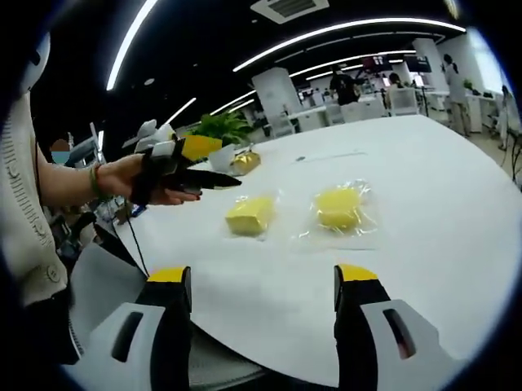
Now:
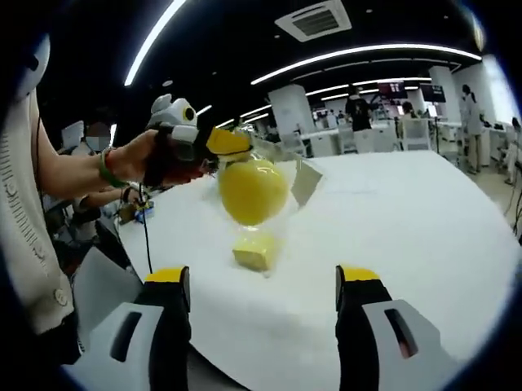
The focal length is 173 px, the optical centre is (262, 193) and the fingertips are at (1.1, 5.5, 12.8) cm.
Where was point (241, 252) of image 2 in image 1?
[234, 219]
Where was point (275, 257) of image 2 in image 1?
[268, 220]
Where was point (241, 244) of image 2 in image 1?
[233, 211]
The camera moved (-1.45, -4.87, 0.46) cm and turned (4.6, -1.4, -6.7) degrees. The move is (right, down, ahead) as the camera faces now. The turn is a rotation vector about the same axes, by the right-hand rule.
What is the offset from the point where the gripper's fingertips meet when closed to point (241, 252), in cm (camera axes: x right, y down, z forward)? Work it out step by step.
Match in image 1: (234, 219)
Lens distortion: too large to triangulate
Depth ≈ 34.4 cm
Right of the camera ≈ -4.3 cm
Down from the camera ≈ 12.5 cm
Offset = (right, down, depth) - fingertips = (-4.3, 12.5, 34.4) - (1.1, 5.5, 12.8) = (-5.4, 7.0, 21.6) cm
Between the fingers? no
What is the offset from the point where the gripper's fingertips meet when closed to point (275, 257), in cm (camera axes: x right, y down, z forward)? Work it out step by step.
Match in image 1: (268, 220)
Lens distortion: too large to triangulate
Depth ≈ 34.1 cm
Right of the camera ≈ 2.7 cm
Down from the camera ≈ 13.4 cm
Offset = (right, down, depth) - fingertips = (2.7, 13.4, 34.1) - (1.1, 5.5, 12.8) = (1.6, 7.9, 21.3) cm
Between the fingers? no
